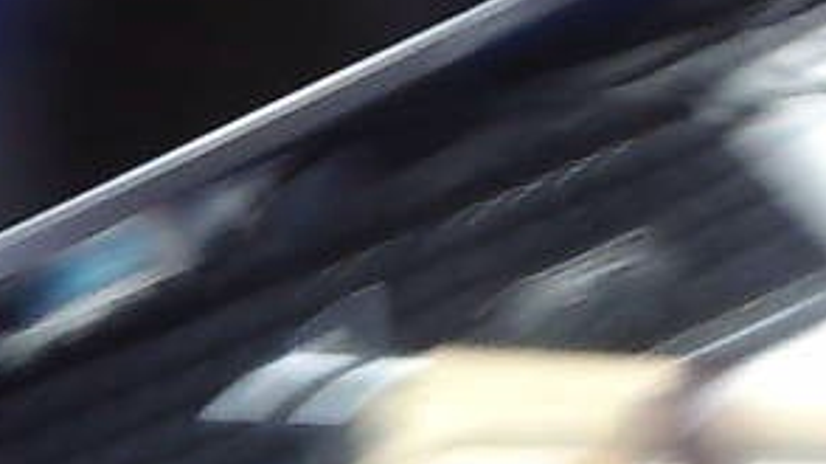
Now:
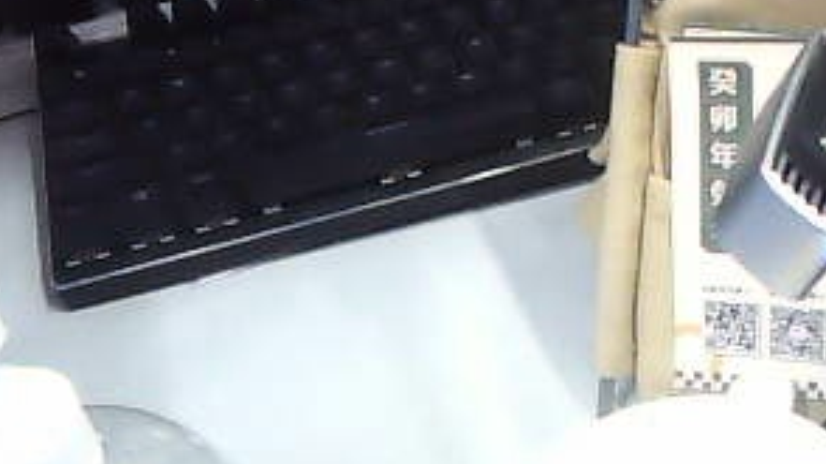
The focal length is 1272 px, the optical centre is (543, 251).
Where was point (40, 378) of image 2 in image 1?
out of view
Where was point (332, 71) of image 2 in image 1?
[116, 441]
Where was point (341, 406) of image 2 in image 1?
out of view
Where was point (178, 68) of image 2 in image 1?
out of view
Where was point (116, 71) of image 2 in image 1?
out of view
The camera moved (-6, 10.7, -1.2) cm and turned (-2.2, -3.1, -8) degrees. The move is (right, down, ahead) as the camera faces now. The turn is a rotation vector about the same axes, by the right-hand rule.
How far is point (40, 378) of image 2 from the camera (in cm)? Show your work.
Match in image 1: out of view, so can't triangulate
Depth ≈ 28.6 cm
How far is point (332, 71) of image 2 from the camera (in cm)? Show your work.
Match in image 1: (116, 441)
Lens distortion: small
Without the rotation = (116, 441) rotated by (2.2, 3.1, 8) degrees = (174, 334)
Shift in y = 334 − 71 = 263 px
Pixels from centre = 334 − 251 = 83 px
Depth = (focal length × move down − pixels from centre × move ahead) / shift = (1272 × 10.7 − 83 × (-1.2)) / 263 = (13610.4 − (-99.6)) / 263 = 13710 / 263 = 52.1 cm
